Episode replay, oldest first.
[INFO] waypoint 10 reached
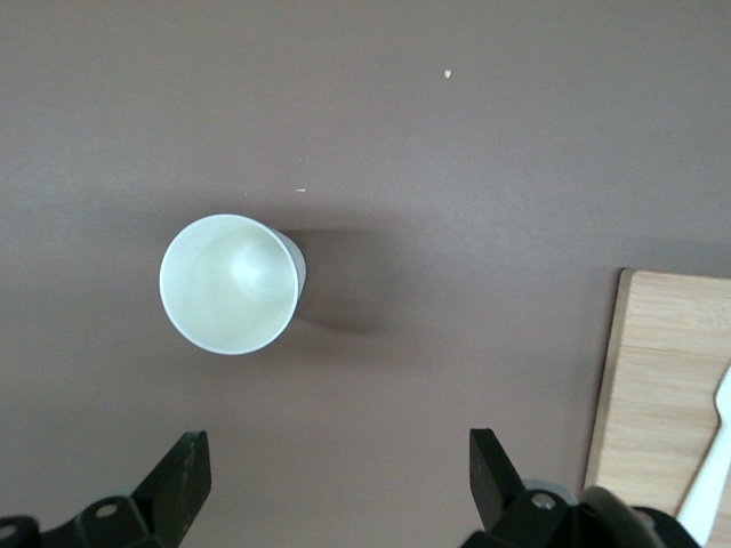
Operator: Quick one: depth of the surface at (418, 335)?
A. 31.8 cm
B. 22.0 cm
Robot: A
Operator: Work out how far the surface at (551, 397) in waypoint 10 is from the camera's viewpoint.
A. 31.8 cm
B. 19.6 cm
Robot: A
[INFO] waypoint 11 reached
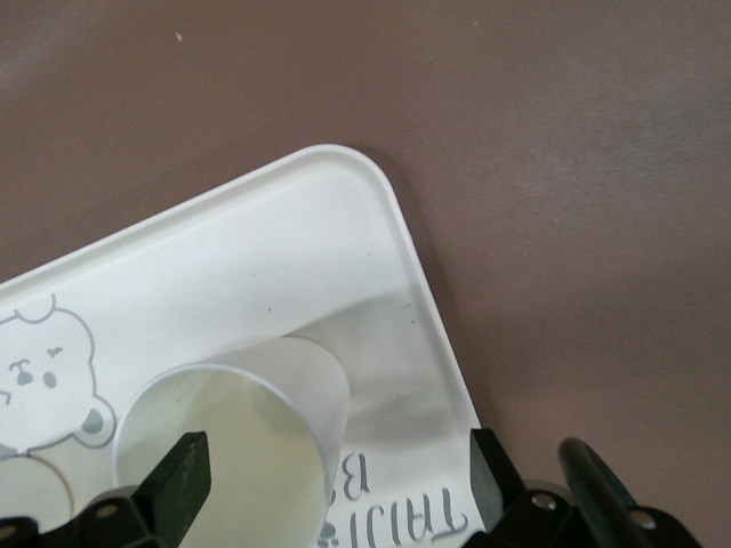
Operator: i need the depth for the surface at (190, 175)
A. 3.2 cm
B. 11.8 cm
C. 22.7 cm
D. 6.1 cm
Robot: C
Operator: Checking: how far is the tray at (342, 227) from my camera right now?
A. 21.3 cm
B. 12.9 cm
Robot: A
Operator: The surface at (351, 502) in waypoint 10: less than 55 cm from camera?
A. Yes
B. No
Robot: A
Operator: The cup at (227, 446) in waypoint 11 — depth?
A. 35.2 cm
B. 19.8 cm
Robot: B
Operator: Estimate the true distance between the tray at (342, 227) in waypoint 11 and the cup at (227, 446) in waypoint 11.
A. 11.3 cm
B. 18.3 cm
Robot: A
